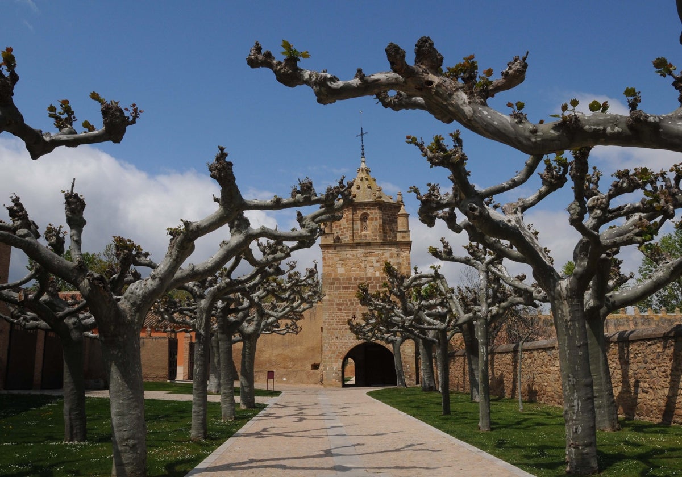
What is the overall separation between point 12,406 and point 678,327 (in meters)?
17.4

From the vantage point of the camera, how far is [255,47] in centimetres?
681

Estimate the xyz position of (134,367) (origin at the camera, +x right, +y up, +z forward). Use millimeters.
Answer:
(-2681, -1678, 7590)

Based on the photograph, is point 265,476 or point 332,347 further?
point 332,347

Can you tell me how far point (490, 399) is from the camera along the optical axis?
23.1 meters

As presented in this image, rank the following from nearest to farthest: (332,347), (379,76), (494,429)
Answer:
(379,76), (494,429), (332,347)

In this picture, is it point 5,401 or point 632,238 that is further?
point 5,401

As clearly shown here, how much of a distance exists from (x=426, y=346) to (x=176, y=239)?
21313 millimetres

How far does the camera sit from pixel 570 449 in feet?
26.0

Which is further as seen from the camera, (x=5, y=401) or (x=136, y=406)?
(x=5, y=401)

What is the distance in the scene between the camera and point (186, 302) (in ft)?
56.6

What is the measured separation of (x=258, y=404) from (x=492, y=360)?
33.2 feet

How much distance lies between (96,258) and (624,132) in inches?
1995

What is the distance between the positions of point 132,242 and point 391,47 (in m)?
4.97

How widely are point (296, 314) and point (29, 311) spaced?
470 inches

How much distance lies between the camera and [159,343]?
110 ft

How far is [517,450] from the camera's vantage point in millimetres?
9906

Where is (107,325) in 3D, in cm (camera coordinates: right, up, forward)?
(-297, -111, 742)

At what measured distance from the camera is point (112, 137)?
7.63 meters

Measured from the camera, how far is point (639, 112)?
4387 millimetres

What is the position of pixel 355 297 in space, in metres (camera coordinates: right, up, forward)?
(0.89, -3.66, 36.00)

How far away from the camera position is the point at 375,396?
2642 centimetres

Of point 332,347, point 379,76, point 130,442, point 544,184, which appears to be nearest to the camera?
point 379,76
